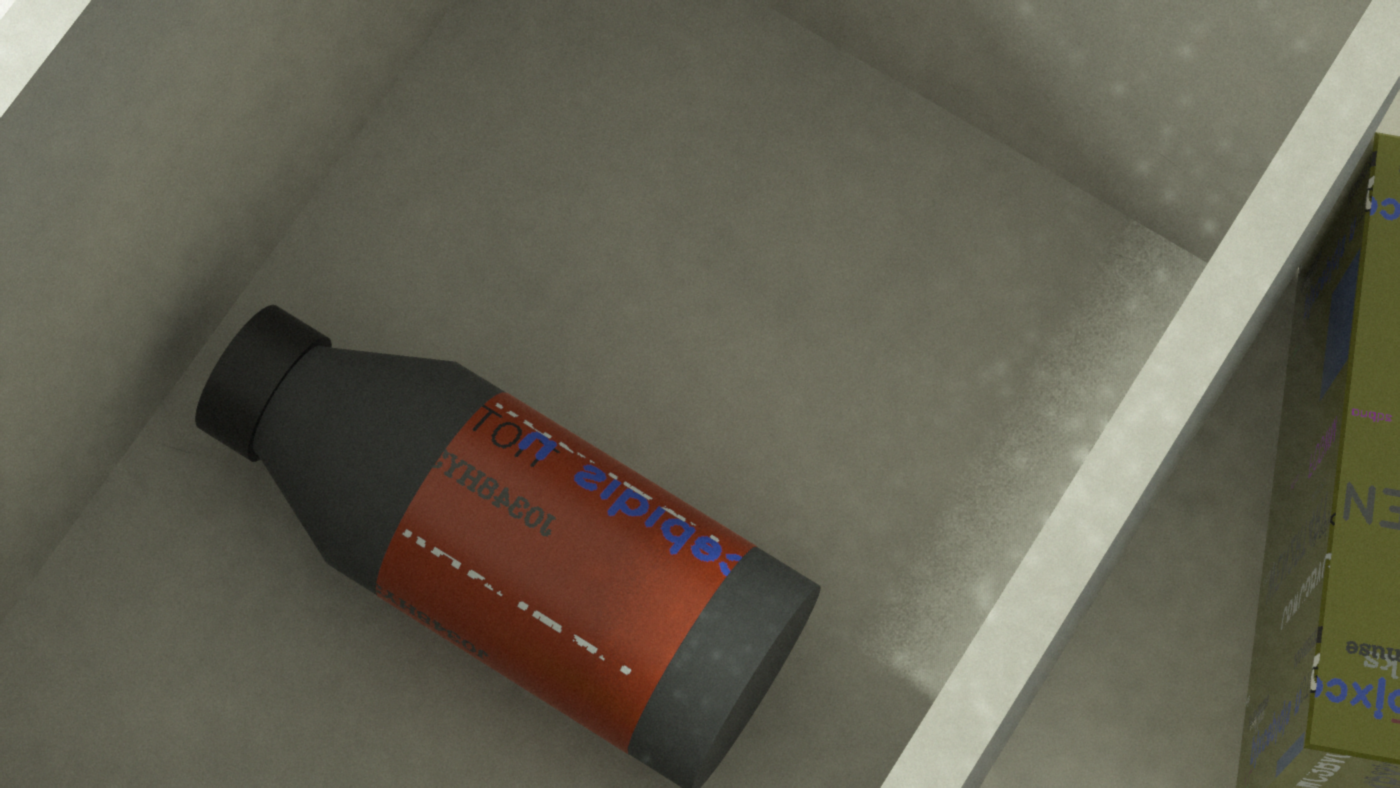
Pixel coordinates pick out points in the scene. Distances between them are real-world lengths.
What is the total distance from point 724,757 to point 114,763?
0.411ft

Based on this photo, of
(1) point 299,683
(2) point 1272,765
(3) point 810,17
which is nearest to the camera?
(2) point 1272,765

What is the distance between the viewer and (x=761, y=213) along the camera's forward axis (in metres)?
0.706

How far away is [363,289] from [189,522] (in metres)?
0.063

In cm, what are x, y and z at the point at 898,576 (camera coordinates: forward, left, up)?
(68.1, -4.2, -3.8)

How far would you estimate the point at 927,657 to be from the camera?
2.215 feet

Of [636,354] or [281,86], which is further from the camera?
[636,354]

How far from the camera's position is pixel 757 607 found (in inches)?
24.76

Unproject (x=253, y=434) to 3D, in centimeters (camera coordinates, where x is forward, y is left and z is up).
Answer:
(65.4, 9.0, -0.8)

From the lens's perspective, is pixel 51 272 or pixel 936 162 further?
pixel 936 162

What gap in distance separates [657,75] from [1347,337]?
0.172 meters

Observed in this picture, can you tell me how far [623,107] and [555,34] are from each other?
0.023 m

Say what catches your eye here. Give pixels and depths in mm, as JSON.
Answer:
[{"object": "bottle", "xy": [515, 540], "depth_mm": 631}]

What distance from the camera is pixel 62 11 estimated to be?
53.5cm

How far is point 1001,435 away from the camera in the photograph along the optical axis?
69.1 centimetres

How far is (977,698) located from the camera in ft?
1.645

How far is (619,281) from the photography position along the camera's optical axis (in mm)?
700

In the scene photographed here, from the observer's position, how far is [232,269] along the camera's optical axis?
68.2 cm
